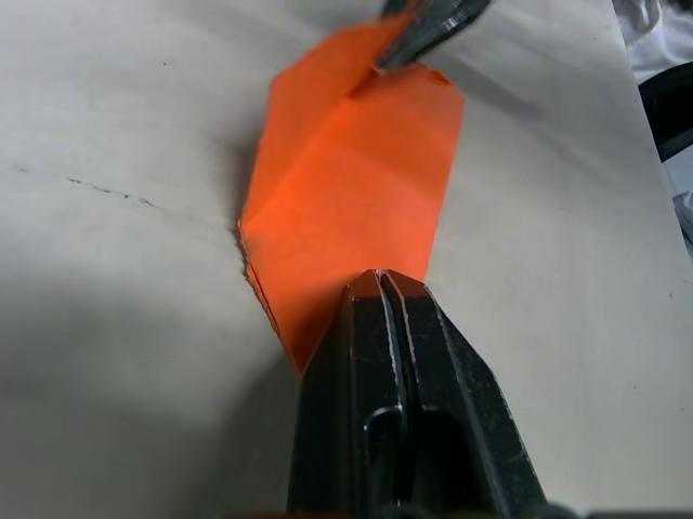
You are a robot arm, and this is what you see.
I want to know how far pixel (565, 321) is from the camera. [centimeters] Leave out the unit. 12.1
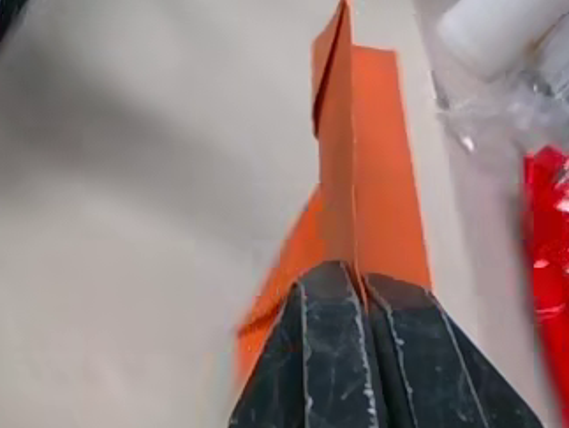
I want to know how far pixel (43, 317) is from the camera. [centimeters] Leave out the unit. 17.2
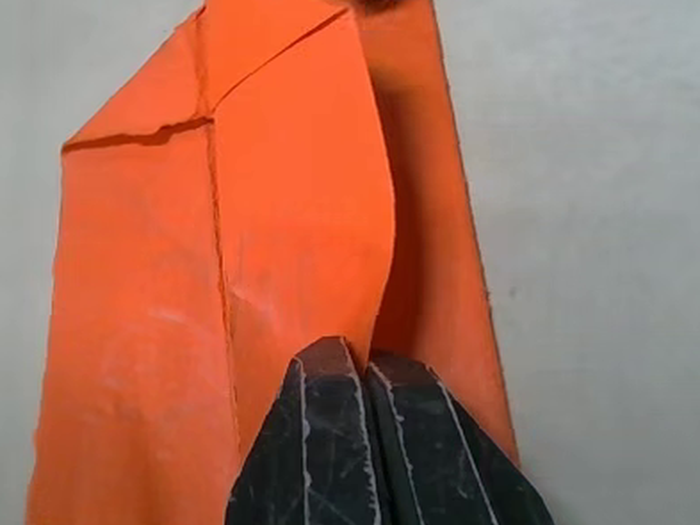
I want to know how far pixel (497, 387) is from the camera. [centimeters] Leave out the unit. 10.1
